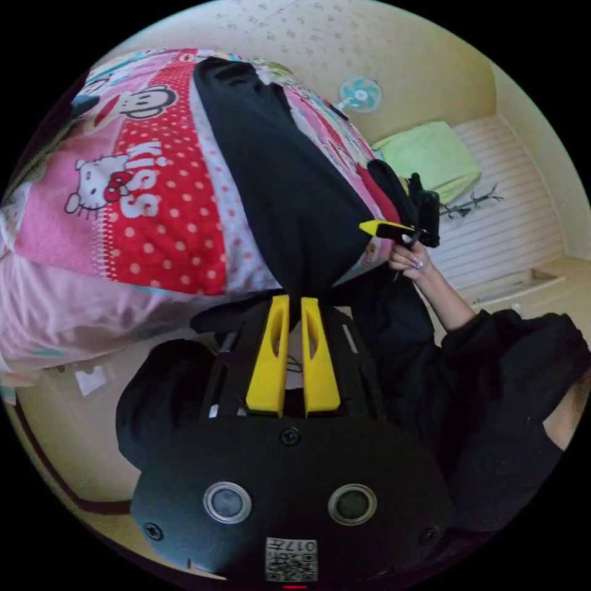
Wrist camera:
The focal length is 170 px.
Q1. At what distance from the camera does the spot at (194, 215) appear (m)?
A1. 0.133 m

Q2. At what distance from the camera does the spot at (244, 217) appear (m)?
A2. 0.170 m

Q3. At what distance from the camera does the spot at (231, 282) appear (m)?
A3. 0.179 m

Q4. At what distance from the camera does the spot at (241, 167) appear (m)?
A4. 0.167 m

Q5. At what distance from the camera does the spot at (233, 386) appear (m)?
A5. 0.065 m

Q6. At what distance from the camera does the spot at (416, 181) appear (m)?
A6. 0.659 m

